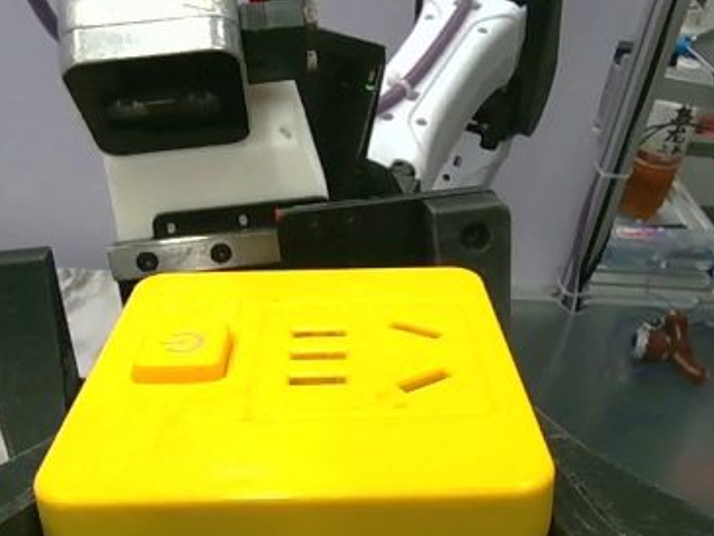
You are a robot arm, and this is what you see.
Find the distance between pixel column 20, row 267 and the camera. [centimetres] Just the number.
18.7
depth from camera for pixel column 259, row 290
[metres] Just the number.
0.121
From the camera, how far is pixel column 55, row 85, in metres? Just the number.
0.819
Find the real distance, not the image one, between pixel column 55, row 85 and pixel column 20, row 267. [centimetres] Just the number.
70.2
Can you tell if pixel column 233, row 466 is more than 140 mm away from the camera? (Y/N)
N.
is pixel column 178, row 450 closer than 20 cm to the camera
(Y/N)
Y.
